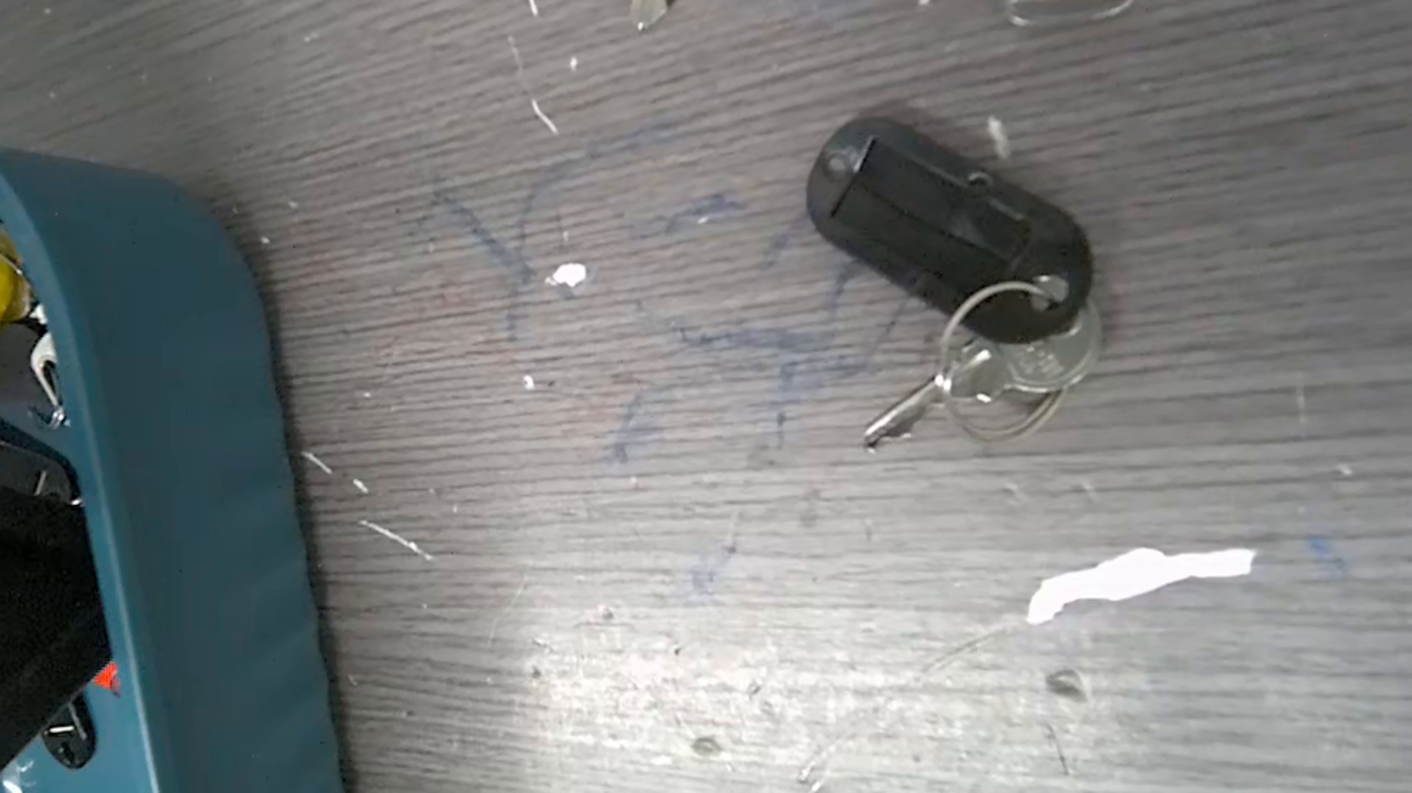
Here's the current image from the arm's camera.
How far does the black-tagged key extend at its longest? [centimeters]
4.9 centimeters

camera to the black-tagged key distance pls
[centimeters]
16.4 centimeters

